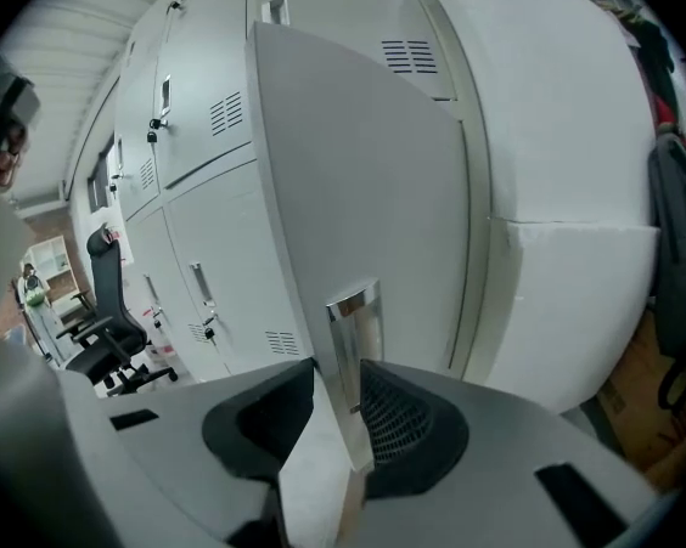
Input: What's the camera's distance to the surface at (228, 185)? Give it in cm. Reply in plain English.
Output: The surface at (228, 185) sits 25.9 cm from the camera.
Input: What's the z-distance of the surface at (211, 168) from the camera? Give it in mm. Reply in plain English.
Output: In camera coordinates, the surface at (211, 168) has a depth of 251 mm.
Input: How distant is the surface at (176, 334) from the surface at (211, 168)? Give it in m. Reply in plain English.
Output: A string stretched from the surface at (211, 168) to the surface at (176, 334) would measure 0.547 m.
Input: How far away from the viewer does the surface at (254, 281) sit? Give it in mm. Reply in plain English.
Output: The distance from the camera to the surface at (254, 281) is 319 mm.
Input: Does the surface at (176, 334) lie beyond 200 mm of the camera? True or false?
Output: True
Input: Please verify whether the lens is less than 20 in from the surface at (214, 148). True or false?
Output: True
